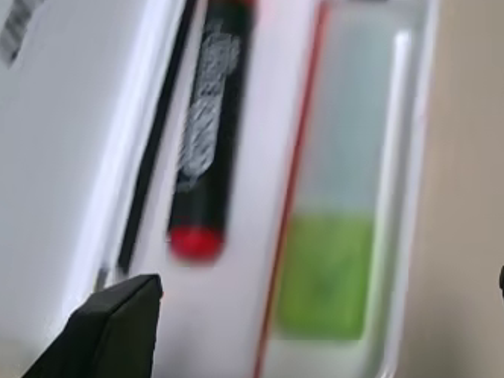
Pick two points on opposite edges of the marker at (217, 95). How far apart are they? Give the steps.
Physical span ≈ 1.6 cm
Opposite edges: (193, 92), (242, 99)
Apparent span = √((242 − 193)² + (99 − 92)²) = 49 px
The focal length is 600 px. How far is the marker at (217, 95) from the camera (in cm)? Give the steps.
Distance = focal length × physical span ÷ apparent span = 600 × 1.6 ÷ 49 = 19.6 cm
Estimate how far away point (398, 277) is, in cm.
17.6
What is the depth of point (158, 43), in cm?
20.0
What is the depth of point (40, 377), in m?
0.087
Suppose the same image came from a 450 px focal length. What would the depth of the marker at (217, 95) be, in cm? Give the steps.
Distance = focal length × physical span ÷ apparent span = 450 × 1.6 ÷ 49 = 14.7 cm
